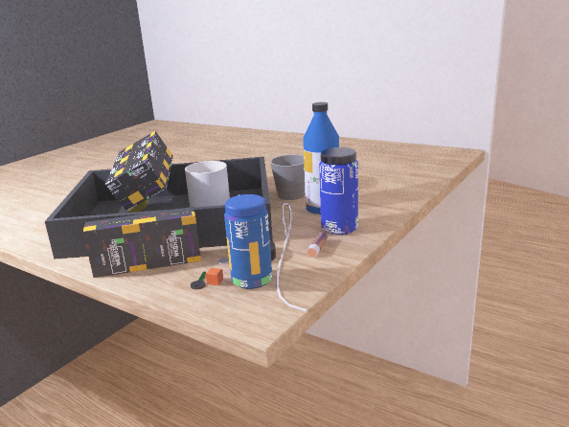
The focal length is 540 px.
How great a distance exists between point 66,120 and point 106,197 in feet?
2.17

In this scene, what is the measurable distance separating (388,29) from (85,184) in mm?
874

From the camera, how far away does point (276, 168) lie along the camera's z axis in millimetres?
1142

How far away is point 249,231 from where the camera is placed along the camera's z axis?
30.77 inches

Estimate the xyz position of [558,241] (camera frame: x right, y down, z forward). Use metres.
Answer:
(1.280, 0.133, 2.601)

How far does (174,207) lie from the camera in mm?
1162

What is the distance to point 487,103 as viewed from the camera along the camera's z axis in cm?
138.4

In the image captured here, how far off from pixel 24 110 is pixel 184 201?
767mm

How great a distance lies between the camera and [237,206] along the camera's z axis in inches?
30.69

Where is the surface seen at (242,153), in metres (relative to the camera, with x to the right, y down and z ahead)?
(-0.119, -0.170, 1.537)

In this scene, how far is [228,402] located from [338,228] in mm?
944

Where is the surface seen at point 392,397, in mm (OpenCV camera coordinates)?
(332, 569, 1672)

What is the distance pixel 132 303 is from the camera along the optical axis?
81.4 cm

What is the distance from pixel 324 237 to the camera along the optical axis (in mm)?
948

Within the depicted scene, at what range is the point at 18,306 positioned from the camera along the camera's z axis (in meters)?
1.70

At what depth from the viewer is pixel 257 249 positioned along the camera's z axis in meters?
0.80

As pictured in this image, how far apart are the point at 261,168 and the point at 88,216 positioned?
37.4 cm

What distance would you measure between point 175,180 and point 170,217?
351 mm
